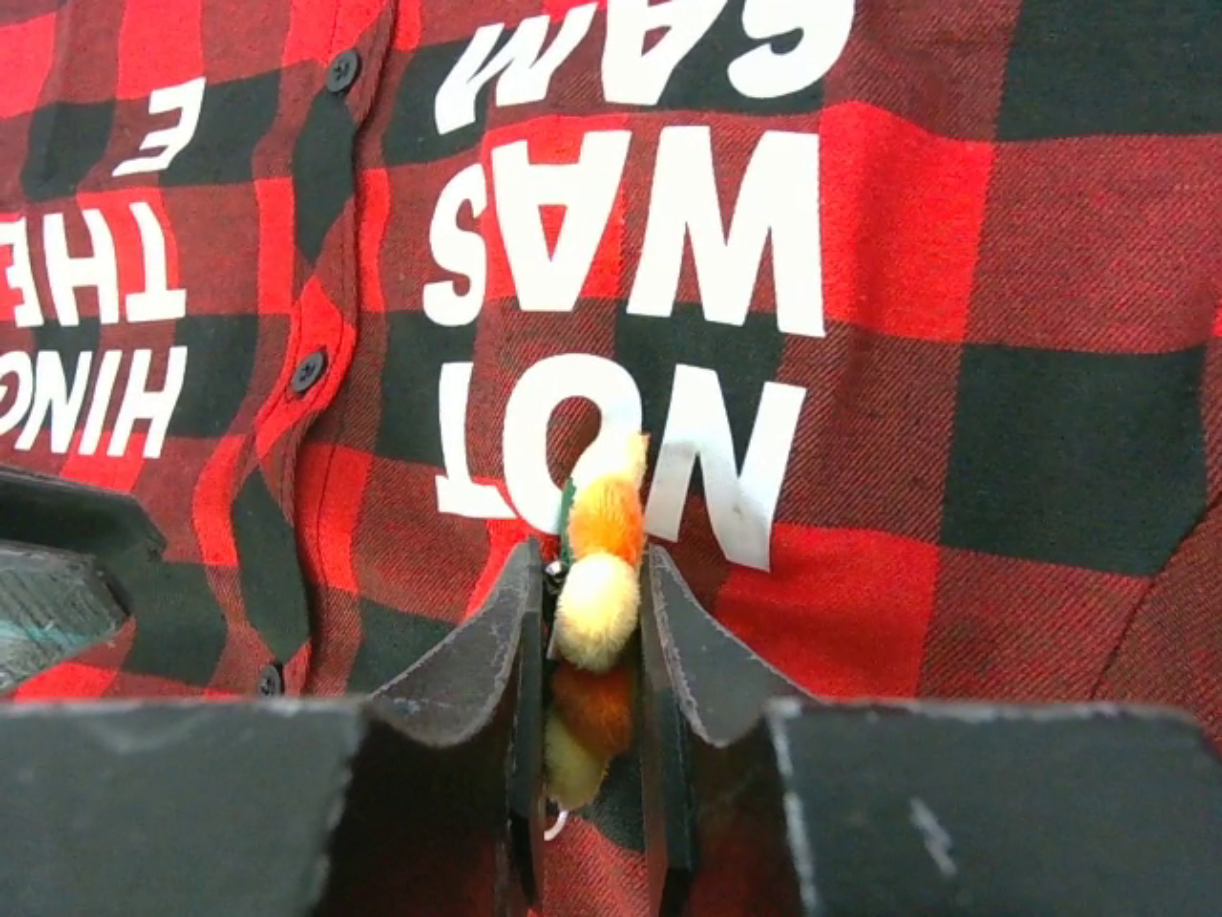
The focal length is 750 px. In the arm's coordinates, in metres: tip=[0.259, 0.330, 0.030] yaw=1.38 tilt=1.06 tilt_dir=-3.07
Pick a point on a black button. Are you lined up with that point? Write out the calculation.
Black button: at (340, 75)
Where the gripper would land if it went straight down: (617, 565)
Error right in the picture ≈ -0.078 m
Error up in the picture ≈ 0.133 m
Picture right, in the arm's axes = (cos(yaw), sin(yaw)) = (cos(1.38), sin(1.38)) = (0.190, 0.982)
Picture up, in the arm's axes = (-sin(yaw), cos(yaw)) = (-0.982, 0.190)
Move = error right × picture right + error up × picture up = -0.078 × (0.190, 0.982) + 0.133 × (-0.982, 0.190) = (-0.145, -0.051) m
New position = tip + move = (0.259, 0.330) + (-0.145, -0.051) = (0.114, 0.279) m
Distance to move = √((-0.145)² + (-0.051)²) = 0.154 m
Lined up (within 0.02 m)? 0.154 ≥ 0.02, so no
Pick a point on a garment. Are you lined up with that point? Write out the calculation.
Garment: at (346, 258)
Where the gripper would land if it went straight down: (617, 565)
Error right in the picture ≈ -0.076 m
Error up in the picture ≈ 0.081 m
Picture right, in the arm's axes = (cos(yaw), sin(yaw)) = (cos(1.38), sin(1.38)) = (0.190, 0.982)
Picture up, in the arm's axes = (-sin(yaw), cos(yaw)) = (-0.982, 0.190)
Move = error right × picture right + error up × picture up = -0.076 × (0.190, 0.982) + 0.081 × (-0.982, 0.190) = (-0.094, -0.059) m
New position = tip + move = (0.259, 0.330) + (-0.094, -0.059) = (0.165, 0.271) m
Distance to move = √((-0.094)² + (-0.059)²) = 0.111 m
Lined up (within 0.02 m)? 0.111 ≥ 0.02, so no
